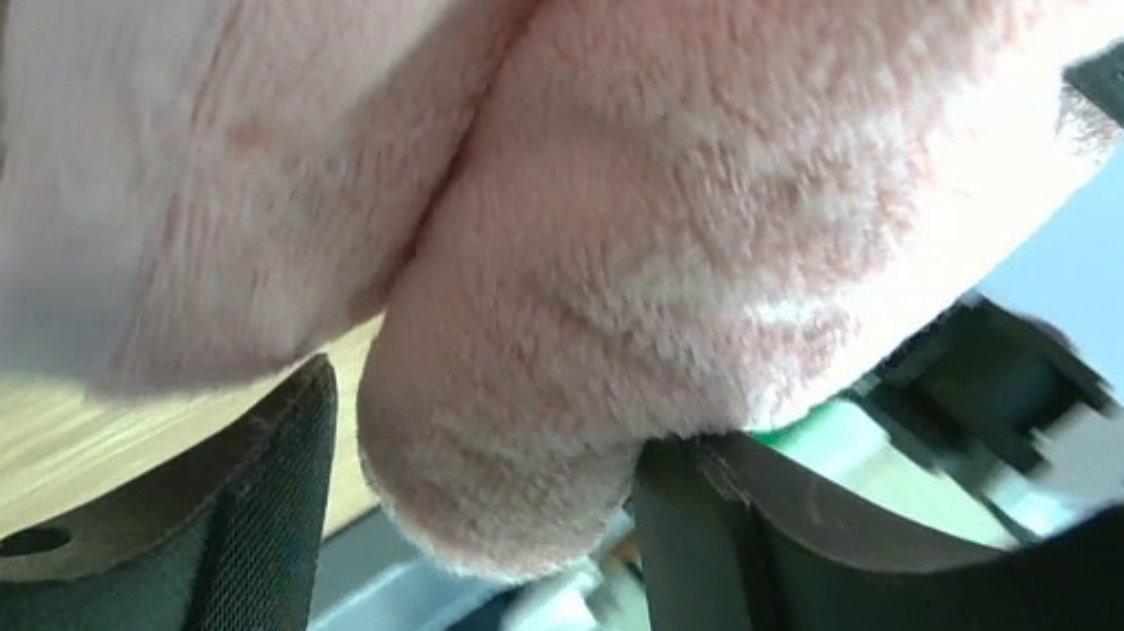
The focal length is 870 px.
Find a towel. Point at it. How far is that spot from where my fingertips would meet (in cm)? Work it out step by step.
Where the fingertips would meet: pixel (487, 373), depth ≈ 14.9 cm
Towel: pixel (620, 60), depth ≈ 8.3 cm
Forward = object depth - fingertip depth = 8.3 - 14.9 = -6.6 cm
Right of the fingertips ≈ 1.4 cm
Down from the fingertips ≈ -3.8 cm
Distance = √(forward² + right² + down²) = √((-6.6)² + 1.4² + (-3.8)²) = 7.7 cm
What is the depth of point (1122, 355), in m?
0.683
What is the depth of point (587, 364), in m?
0.099
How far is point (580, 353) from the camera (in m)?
0.098
